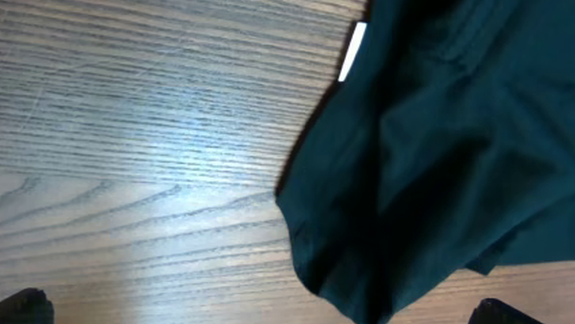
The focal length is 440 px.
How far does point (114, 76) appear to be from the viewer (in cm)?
16.8

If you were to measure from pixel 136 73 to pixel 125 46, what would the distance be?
12 millimetres

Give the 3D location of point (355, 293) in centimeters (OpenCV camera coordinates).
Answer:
(4.0, 7.8, 26.4)

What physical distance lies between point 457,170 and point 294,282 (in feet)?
0.38

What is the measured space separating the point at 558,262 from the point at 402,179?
0.597 feet

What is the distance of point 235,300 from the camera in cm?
27.0

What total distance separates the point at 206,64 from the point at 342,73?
2.33 inches

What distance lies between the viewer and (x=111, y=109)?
0.18 metres

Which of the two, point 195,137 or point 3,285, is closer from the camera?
point 195,137

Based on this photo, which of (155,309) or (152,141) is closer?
(152,141)

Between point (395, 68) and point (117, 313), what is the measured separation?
8.02 inches

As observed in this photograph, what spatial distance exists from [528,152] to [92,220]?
230 mm

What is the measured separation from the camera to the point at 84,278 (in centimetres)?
22.8

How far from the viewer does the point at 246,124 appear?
0.20 m

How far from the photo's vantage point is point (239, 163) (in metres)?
0.21

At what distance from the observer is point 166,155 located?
7.70 inches

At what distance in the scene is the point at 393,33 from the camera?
18.8 centimetres

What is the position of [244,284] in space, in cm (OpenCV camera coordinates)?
(-2.6, 7.3, 26.3)

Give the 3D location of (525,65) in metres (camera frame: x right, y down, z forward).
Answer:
(0.113, -0.046, 0.215)

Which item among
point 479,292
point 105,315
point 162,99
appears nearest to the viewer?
point 162,99

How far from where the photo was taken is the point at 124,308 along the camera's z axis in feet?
0.82

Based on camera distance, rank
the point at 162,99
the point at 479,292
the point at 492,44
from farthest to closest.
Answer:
the point at 479,292 > the point at 492,44 > the point at 162,99

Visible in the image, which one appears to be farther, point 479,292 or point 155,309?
point 479,292
